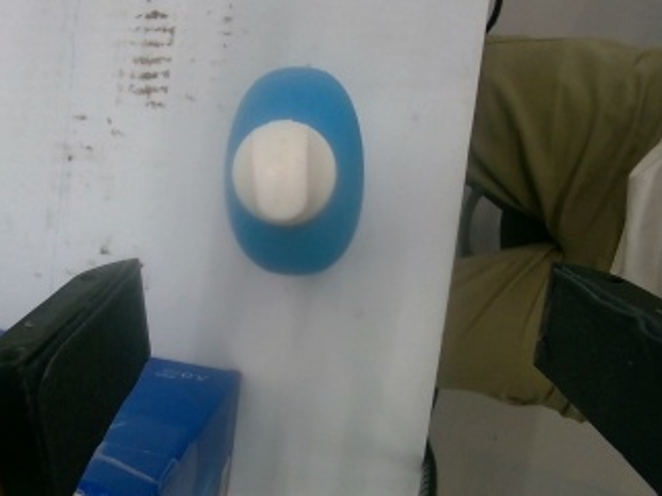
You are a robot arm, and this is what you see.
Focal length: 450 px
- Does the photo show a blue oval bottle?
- Yes.
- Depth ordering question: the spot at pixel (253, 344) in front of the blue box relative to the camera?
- No.
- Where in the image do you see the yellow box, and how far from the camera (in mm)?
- There isn't a yellow box in this view.
